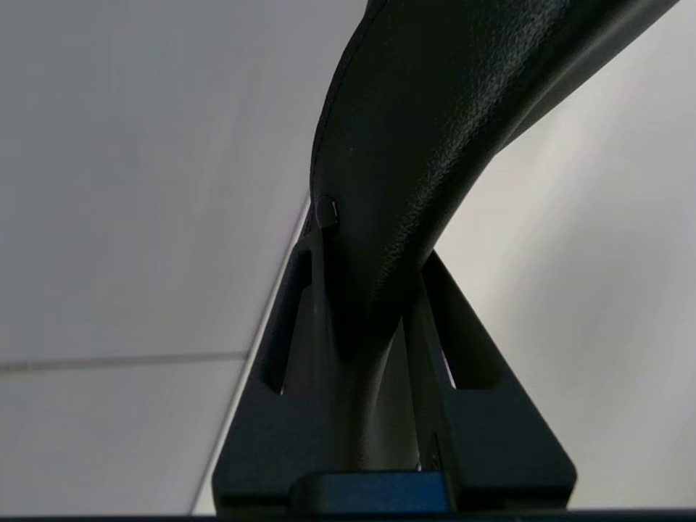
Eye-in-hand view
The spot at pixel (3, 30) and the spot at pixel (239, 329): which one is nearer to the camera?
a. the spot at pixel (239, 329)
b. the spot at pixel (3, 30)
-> b
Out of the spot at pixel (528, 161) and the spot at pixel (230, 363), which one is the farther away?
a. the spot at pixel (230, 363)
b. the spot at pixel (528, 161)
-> a
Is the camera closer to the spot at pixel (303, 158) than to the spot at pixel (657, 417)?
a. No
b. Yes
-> a
